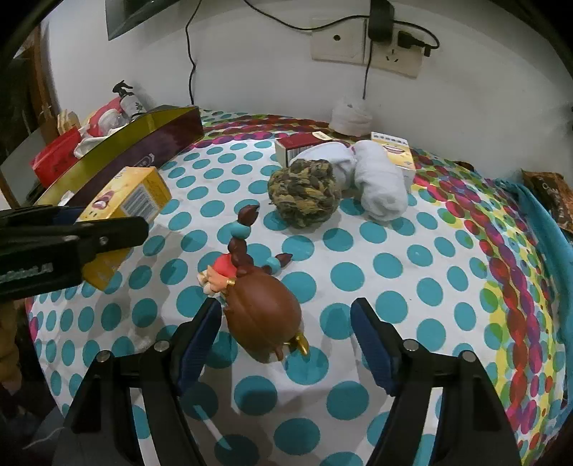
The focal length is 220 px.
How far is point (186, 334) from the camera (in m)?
0.08
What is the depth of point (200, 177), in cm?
23.8
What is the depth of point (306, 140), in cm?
22.9
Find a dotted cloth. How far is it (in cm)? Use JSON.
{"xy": [454, 272], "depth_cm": 14.4}
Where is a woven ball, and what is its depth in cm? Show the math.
Pixel: (305, 194)
Edges: (272, 203), (335, 182)
Size in pixels = sqrt((335 - 272)^2 + (203 - 182)^2) = 66 px
Actual size: about 4.8 cm
Distance from the camera = focal length * actual size / size in pixels = 220 * 4.8 / 66 = 16.0 cm
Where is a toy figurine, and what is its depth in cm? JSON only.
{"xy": [261, 311], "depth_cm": 9.4}
